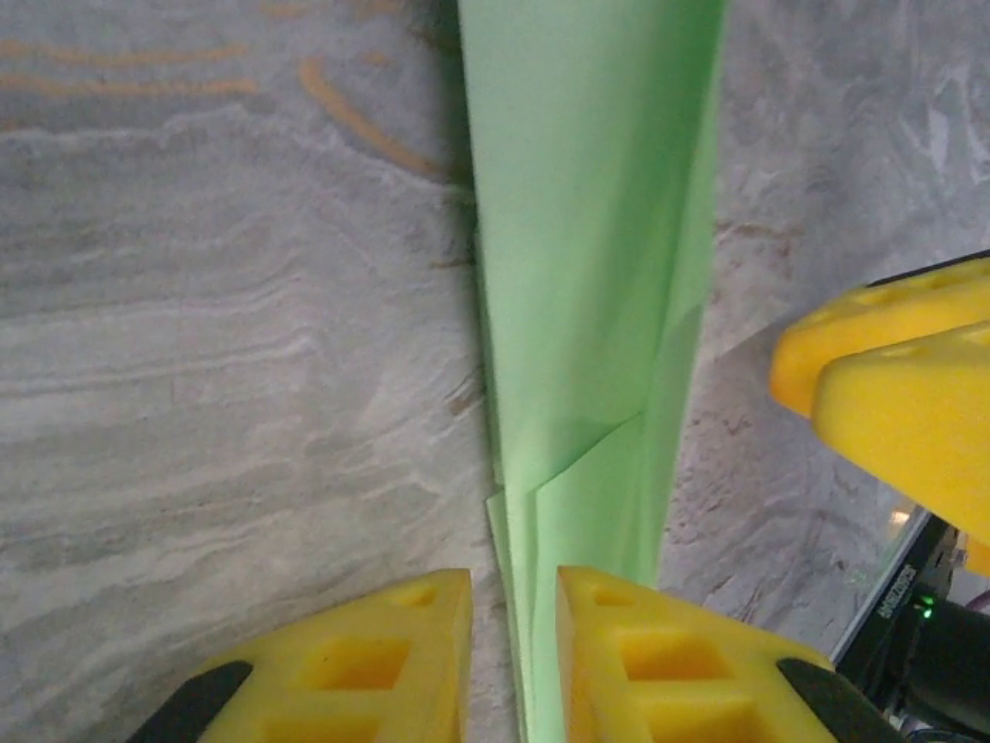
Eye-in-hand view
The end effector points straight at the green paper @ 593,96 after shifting 13 mm right and 70 mm up.
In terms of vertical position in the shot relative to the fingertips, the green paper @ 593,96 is further up.
